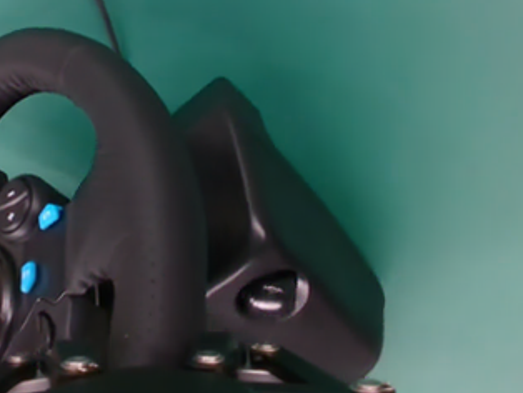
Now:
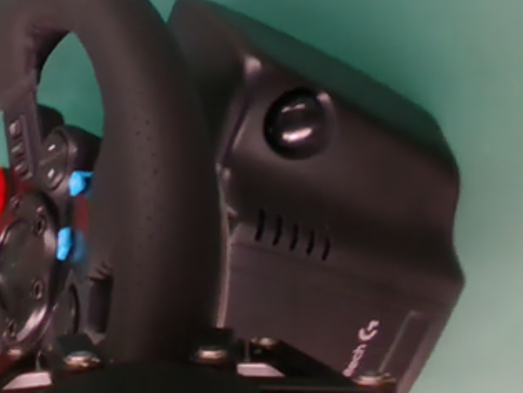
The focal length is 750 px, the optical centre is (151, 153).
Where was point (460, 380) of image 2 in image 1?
out of view
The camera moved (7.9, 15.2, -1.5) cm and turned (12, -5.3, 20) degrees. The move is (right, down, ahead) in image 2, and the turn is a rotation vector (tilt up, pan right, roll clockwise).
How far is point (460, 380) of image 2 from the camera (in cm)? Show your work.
In image 1: out of view, so can't triangulate
Depth ≈ 46.8 cm
